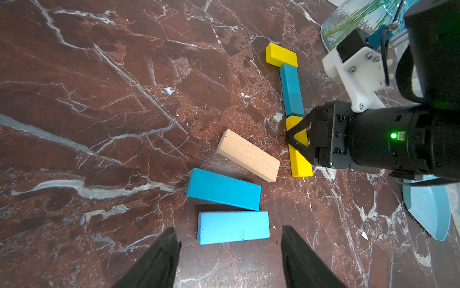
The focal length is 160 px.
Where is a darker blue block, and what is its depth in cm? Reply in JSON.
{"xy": [223, 189], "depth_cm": 18.8}
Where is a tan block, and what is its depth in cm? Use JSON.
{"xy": [248, 154], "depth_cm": 21.3}
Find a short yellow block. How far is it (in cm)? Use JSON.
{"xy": [281, 54], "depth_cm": 28.9}
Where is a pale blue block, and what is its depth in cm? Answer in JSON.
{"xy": [249, 232], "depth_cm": 18.8}
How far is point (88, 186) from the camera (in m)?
0.152
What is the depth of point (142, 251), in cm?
15.6
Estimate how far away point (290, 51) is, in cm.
32.9
